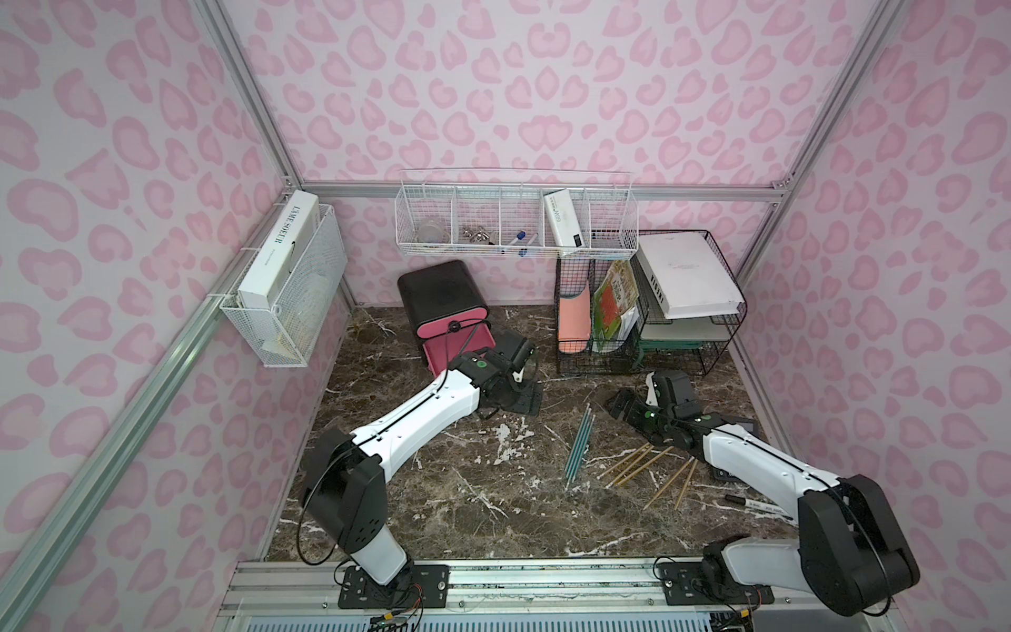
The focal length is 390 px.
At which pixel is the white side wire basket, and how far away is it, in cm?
(286, 334), 73.8 cm
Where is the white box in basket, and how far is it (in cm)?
(565, 224), 93.5 cm
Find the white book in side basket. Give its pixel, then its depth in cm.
(274, 266), 69.4 cm
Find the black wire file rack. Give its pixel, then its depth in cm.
(602, 312), 111.0 cm
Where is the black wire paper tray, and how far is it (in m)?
(712, 334), 0.923 m
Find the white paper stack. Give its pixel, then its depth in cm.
(691, 280), 93.7 cm
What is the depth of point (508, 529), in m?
0.82
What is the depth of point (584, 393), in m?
1.03
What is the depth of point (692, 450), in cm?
65.0
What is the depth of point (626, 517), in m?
0.83
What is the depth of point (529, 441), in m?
0.94
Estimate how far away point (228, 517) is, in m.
0.76
